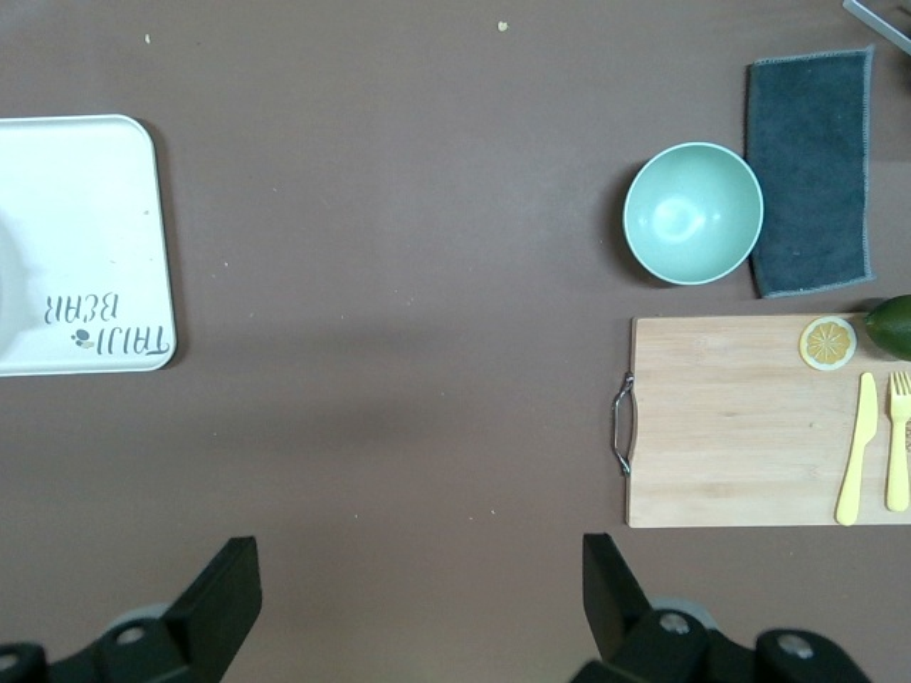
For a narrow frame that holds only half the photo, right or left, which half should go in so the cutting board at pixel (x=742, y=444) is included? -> right
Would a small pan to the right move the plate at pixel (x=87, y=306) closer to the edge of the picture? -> yes
